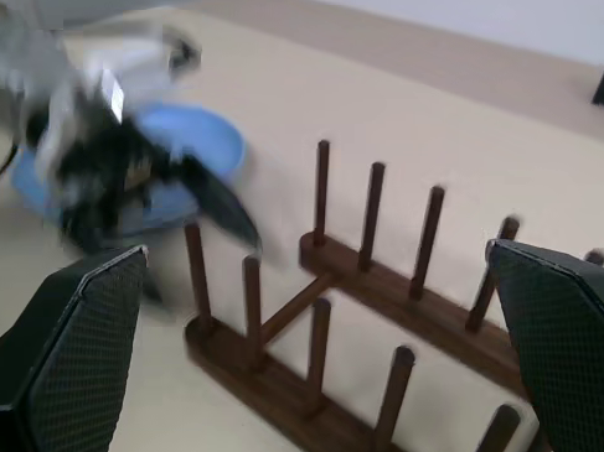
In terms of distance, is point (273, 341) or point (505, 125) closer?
point (273, 341)

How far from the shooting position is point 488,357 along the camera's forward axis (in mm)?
265

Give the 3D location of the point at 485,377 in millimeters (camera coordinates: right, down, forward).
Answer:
(97, 81, 264)

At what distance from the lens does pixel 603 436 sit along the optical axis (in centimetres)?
7.0

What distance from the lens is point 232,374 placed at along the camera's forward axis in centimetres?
25.6

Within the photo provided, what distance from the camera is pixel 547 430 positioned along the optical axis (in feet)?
0.27

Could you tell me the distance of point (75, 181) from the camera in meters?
0.26

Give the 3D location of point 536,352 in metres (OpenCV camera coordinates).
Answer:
(0.041, 0.022, 0.087)

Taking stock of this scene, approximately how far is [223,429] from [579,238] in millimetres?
283

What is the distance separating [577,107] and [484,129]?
130 millimetres

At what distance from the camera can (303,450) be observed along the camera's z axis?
23.1 cm

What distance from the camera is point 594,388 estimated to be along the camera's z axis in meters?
0.07

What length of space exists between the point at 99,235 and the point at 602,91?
54.2 centimetres

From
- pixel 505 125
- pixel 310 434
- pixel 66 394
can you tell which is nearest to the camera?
pixel 66 394

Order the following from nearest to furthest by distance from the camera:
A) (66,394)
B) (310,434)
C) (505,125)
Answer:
(66,394) → (310,434) → (505,125)

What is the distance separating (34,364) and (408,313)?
0.835 ft

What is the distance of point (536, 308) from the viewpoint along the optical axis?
88 millimetres

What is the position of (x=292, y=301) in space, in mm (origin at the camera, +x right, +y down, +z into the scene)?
(-7, 47, 303)

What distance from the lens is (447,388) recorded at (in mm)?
258

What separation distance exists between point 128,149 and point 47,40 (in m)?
0.08

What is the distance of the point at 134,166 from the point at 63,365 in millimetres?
217

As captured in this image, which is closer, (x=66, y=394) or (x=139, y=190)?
(x=66, y=394)

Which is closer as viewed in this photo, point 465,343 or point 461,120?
point 465,343
